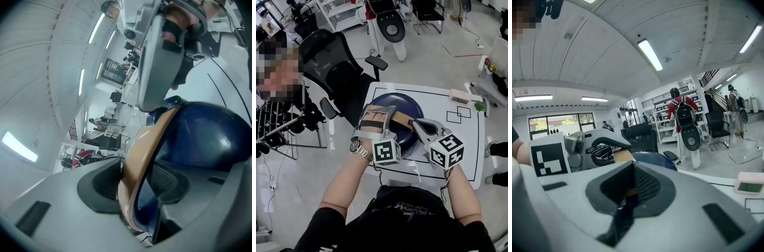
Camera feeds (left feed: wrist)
Q1. depth from camera for point (87, 103)
Answer in meters. Just the number.
A1. 5.12

Q2. depth from camera for point (85, 70)
Answer in meters. Just the number.
A2. 3.14

Q3. depth from camera for point (87, 62)
Answer in meters. Just the number.
A3. 2.88

Q4. depth from camera for point (93, 95)
Answer in meters. Just the number.
A4. 4.76

Q5. depth from camera for point (69, 124)
Answer in meters. Just the number.
A5. 3.31

Q6. depth from camera for point (125, 91)
Answer in meters. Just the number.
A6. 1.50

